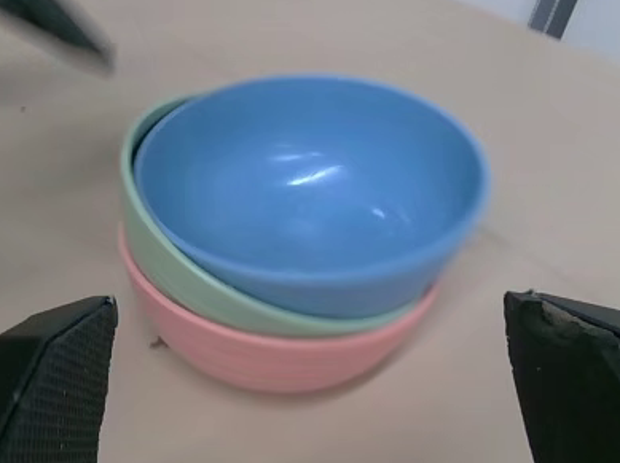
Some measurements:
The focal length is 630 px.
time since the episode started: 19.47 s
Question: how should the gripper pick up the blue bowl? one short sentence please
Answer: pinch it gently by the rim and lift it slowly so the other bowls stay put.

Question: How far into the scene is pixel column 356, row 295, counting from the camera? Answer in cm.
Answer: ~21.2 cm

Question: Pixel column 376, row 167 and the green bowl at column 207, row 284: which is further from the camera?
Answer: pixel column 376, row 167

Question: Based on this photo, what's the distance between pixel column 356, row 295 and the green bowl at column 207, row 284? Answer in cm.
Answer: ~5.0 cm

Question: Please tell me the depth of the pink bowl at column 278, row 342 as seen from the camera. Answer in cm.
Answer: ~21.5 cm

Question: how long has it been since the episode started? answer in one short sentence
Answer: it's been 19.47 s since the episode started.

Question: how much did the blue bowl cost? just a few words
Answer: can't tell from the photo

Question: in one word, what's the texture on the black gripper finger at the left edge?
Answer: ridged

